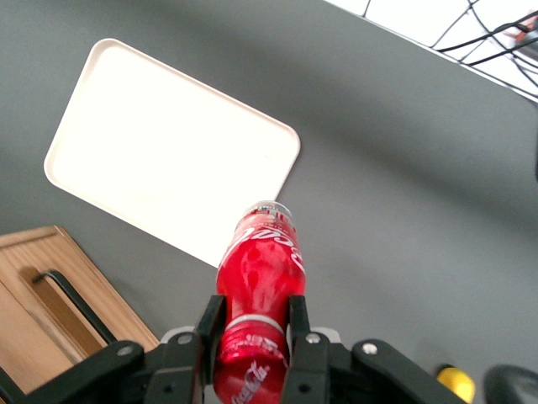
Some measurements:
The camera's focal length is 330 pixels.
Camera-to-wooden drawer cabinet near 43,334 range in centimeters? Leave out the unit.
40.2
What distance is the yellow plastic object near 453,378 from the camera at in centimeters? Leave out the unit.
53.5
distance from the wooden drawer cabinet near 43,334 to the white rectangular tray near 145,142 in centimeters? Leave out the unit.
31.4
